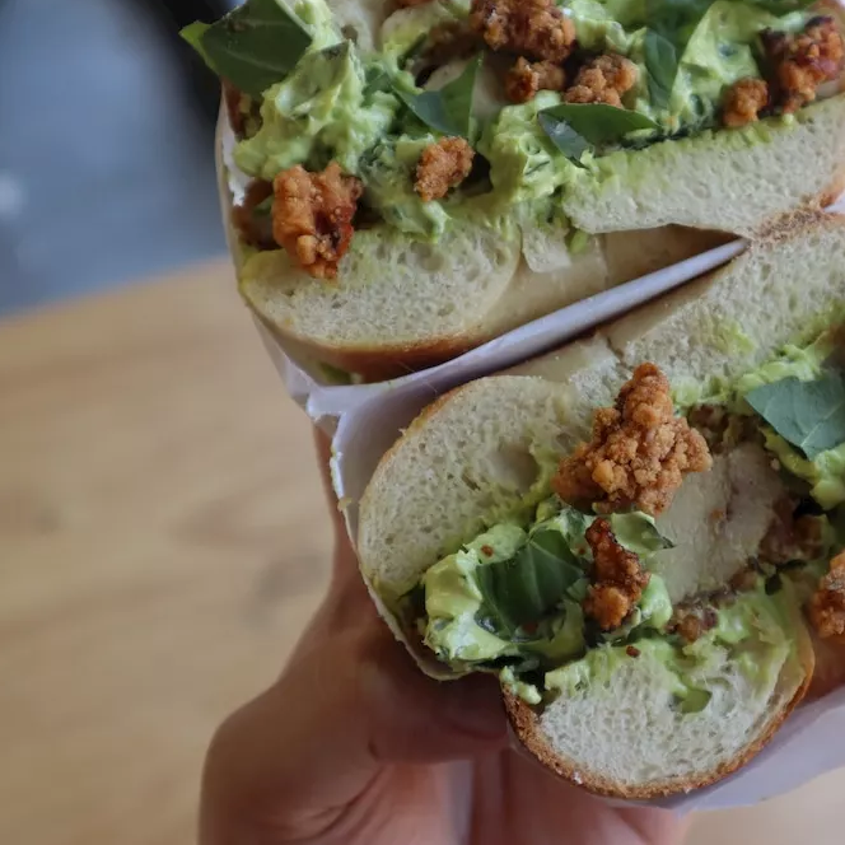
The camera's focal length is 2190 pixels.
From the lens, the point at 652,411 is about 0.343 meters away.
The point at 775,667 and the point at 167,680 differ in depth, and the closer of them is the point at 775,667.
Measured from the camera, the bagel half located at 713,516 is 0.356 meters away.
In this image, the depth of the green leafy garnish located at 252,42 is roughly 0.348 meters.
